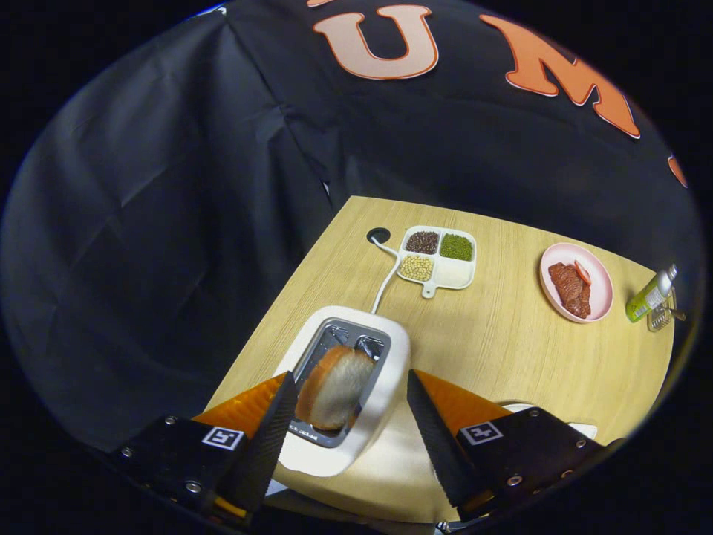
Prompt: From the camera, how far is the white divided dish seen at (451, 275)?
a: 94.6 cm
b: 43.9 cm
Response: b

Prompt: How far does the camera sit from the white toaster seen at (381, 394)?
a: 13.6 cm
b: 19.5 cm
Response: b

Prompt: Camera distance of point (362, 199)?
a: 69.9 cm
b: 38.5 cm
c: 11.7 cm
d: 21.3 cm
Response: a

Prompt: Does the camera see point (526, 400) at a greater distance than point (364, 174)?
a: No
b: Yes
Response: a

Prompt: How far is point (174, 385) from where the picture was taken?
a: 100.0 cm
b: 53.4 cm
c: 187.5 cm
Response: b

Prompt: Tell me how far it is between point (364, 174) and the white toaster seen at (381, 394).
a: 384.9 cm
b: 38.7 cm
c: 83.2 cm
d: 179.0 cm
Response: c

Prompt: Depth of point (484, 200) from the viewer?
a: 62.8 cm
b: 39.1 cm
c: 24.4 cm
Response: a

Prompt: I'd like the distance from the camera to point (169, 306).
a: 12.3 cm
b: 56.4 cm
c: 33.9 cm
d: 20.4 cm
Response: b

